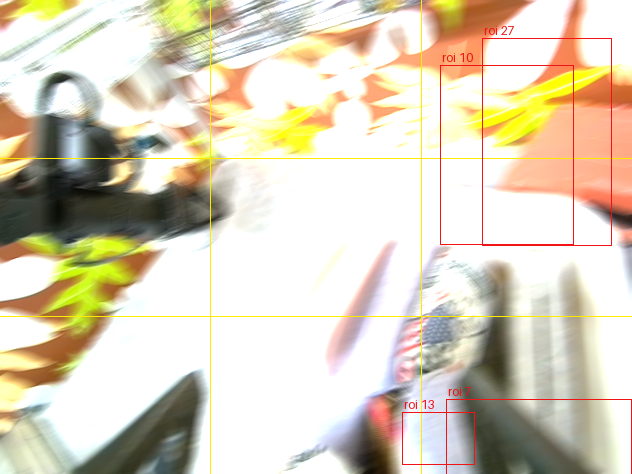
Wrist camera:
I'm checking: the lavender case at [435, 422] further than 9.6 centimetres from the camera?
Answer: Yes.
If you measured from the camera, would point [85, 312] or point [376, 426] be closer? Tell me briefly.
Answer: In the comparison between point [85, 312] and point [376, 426], the closer to the camera is point [376, 426].
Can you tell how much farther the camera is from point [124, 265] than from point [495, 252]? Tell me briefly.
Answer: Subtracting the depth of point [495, 252] from that of point [124, 265] gives 42.9 centimetres.
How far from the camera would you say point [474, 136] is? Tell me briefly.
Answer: Measured from the camera, point [474, 136] is 51.0 centimetres away.
